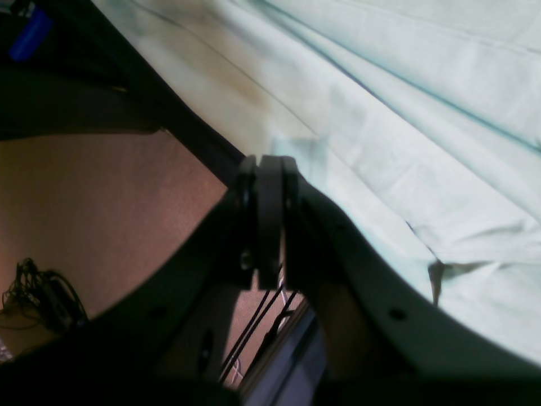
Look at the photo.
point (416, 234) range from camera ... 18 centimetres.
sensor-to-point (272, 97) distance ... 20 centimetres.
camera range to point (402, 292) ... 6 centimetres.
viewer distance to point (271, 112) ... 20 centimetres.
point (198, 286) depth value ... 6 centimetres.
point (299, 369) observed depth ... 24 centimetres.
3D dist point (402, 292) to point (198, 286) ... 4 centimetres.
